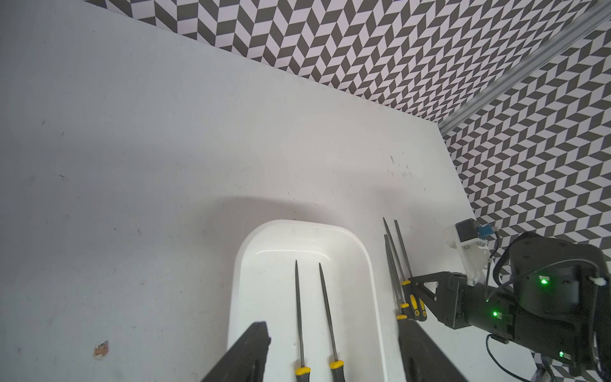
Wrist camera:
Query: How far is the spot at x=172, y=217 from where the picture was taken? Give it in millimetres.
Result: around 248 millimetres
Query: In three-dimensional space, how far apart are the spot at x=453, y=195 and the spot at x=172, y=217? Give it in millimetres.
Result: around 705 millimetres
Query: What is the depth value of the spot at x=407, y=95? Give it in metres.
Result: around 0.630 metres
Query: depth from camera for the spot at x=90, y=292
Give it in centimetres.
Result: around 19.4 centimetres
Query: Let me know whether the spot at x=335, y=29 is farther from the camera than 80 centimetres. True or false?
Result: false
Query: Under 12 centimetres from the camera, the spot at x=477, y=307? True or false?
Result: false
